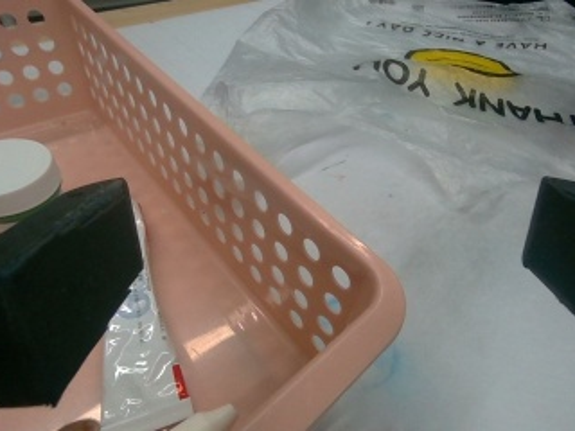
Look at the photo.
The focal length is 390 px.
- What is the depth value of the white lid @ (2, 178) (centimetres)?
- 17.4 cm
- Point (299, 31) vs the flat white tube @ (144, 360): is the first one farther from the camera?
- Yes
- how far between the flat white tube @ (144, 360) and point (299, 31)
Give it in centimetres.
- 37.1 cm
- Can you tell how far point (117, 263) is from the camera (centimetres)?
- 7.7 cm
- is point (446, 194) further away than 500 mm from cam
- No
